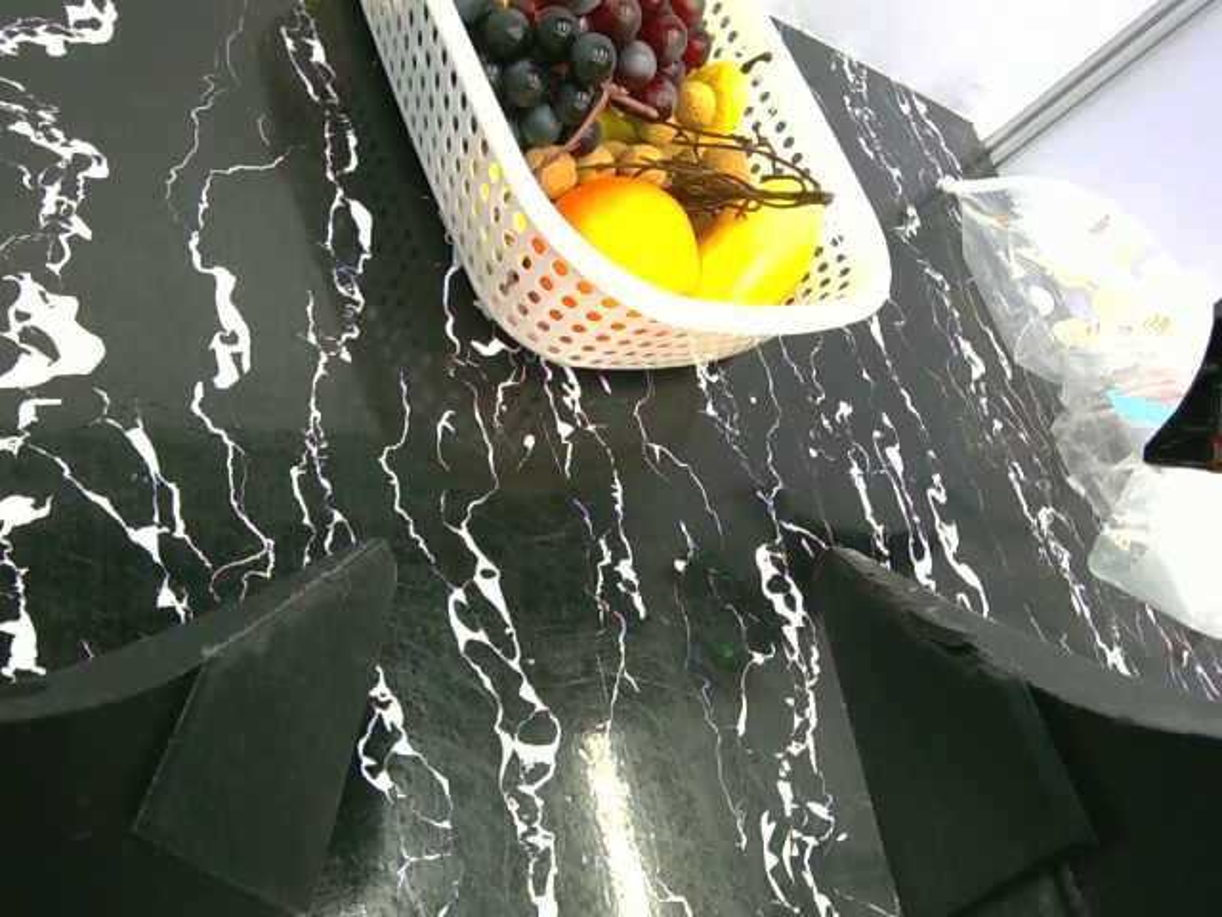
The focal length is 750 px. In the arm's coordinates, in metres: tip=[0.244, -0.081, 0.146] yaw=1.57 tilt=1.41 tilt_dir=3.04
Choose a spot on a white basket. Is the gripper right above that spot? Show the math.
White basket: pixel (566, 300)
Going straight down, the gripper lands at: (388, 695)
Gap right in the picture ≈ 0.031 m
Gap up in the picture ≈ 0.147 m
Picture right, in the arm's axes = (cos(yaw), sin(yaw)) = (cos(1.57), sin(1.57)) = (0.001, 1.000)
Picture up, in the arm's axes = (-sin(yaw), cos(yaw)) = (-1.000, 0.001)
Move = gap right × picture right + gap up × picture up = 0.031 × (0.001, 1.000) + 0.147 × (-1.000, 0.001) = (-0.147, 0.031) m
New position = tip + move = (0.244, -0.081) + (-0.147, 0.031) = (0.097, -0.050) m
Length of the move = √((-0.147)² + 0.031²) = 0.150 m
Lined up (within 0.02 m)? 0.150 ≥ 0.02, so no
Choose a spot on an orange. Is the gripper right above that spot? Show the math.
Orange: pixel (625, 218)
Going straight down, the gripper lands at: (388, 695)
Gap right in the picture ≈ 0.048 m
Gap up in the picture ≈ 0.187 m
Picture right, in the arm's axes = (cos(yaw), sin(yaw)) = (cos(1.57), sin(1.57)) = (0.001, 1.000)
Picture up, in the arm's axes = (-sin(yaw), cos(yaw)) = (-1.000, 0.001)
Move = gap right × picture right + gap up × picture up = 0.048 × (0.001, 1.000) + 0.187 × (-1.000, 0.001) = (-0.187, 0.048) m
New position = tip + move = (0.244, -0.081) + (-0.187, 0.048) = (0.057, -0.033) m
Length of the move = √((-0.187)² + 0.048²) = 0.193 m
Lined up (within 0.02 m)? 0.193 ≥ 0.02, so no
